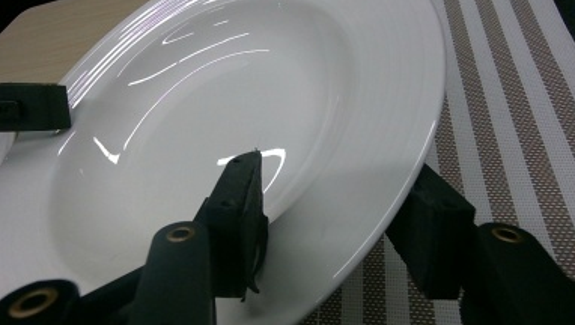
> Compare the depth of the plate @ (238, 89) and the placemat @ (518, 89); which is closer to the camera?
The plate.
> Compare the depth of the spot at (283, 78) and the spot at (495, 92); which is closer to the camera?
The spot at (283, 78).
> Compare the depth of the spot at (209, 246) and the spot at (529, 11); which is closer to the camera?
The spot at (209, 246).
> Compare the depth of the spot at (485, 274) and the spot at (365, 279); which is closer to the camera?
The spot at (485, 274).
